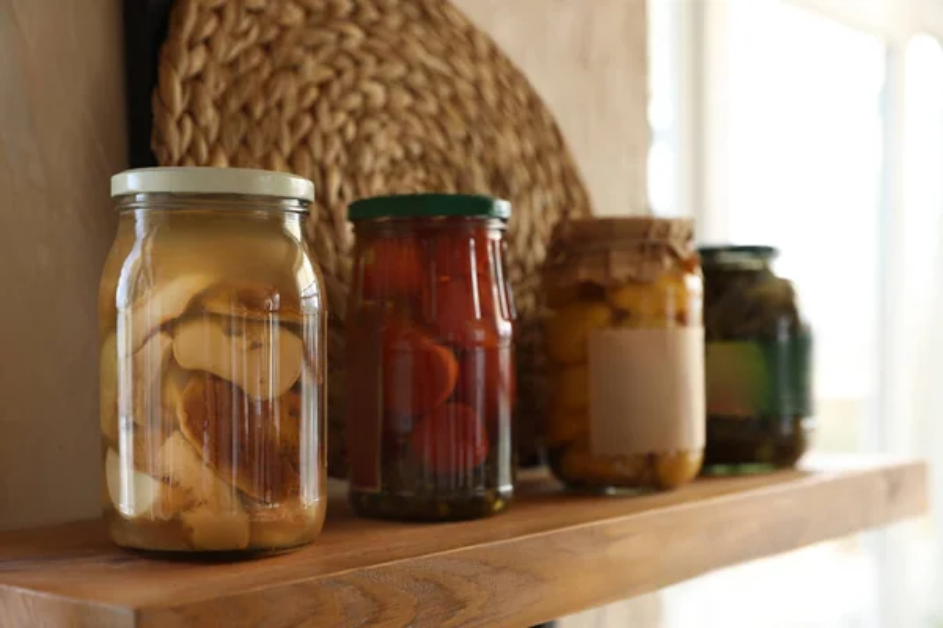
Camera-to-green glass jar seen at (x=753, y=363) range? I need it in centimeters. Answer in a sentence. I'd estimate 103.7 centimetres.
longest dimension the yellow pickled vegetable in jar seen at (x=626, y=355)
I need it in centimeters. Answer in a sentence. I make the yellow pickled vegetable in jar seen at (x=626, y=355) about 14.7 centimetres.
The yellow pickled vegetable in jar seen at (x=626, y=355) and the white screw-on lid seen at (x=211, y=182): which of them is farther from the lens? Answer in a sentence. The yellow pickled vegetable in jar lies farther out.
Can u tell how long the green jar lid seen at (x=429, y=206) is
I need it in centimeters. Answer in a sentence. I'd put the green jar lid seen at (x=429, y=206) at 8.0 centimetres.
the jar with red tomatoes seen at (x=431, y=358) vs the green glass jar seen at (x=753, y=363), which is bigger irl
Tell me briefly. Probably the jar with red tomatoes.
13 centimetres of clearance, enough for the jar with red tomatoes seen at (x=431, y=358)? Yep.
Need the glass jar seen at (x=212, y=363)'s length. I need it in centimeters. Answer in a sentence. I'd say 16.5 centimetres.
